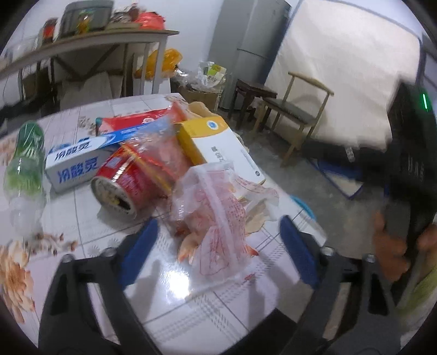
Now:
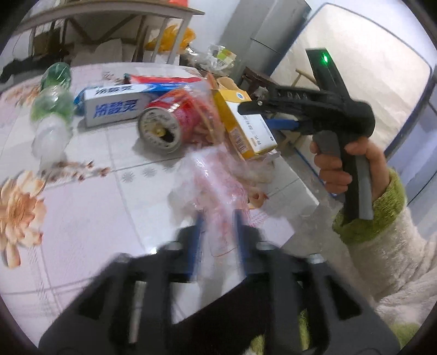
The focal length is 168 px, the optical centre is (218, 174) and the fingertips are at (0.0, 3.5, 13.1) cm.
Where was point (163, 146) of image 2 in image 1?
[124, 213]
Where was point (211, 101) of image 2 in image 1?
[168, 147]
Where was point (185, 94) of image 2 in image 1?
[131, 152]
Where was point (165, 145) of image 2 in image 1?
[125, 212]
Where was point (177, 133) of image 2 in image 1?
[130, 202]
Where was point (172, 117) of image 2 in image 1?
[118, 187]
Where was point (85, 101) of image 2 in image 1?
[46, 170]
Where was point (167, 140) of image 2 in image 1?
[125, 207]
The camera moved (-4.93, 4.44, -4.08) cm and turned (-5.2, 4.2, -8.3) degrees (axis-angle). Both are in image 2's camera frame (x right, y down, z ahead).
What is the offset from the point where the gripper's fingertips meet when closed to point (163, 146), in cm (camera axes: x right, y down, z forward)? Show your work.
Match in image 1: (124, 213)
Lens distortion: too large to triangulate
Depth ≈ 18.9 cm
Right of the camera ≈ -6.5 cm
Down from the camera ≈ -3.3 cm
Offset = (right, down, depth) - fingertips = (-6.5, -3.3, 18.9) - (0.0, 3.5, 13.1) = (-6.5, -6.8, 5.8) cm
Between the fingers? no
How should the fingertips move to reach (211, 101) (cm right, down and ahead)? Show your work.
Match in image 1: (168, 147)
Lens distortion: small
Without the rotation = (168, 147) rotated by (5.2, -4.2, 8.3) degrees = (159, 122)
Shift in x = 159 - 211 = -52 px
Pixels from centre = 159 - 218 = -59 px
Depth = (focal length * move right - pixels from centre * move ahead) / shift = (168 * (-4.93) - (-59) * (-4.08)) / (-52) = (-828.24 - 240.72) / (-52) = -1068.96 / (-52) = 20.6 cm
Right of the camera ≈ -1.0 cm
Down from the camera ≈ -9.5 cm
Offset = (right, down, depth) - fingertips = (-1.0, -9.5, 20.6) - (0.0, 3.5, 13.1) = (-1.0, -13.0, 7.5) cm
Between the fingers? no
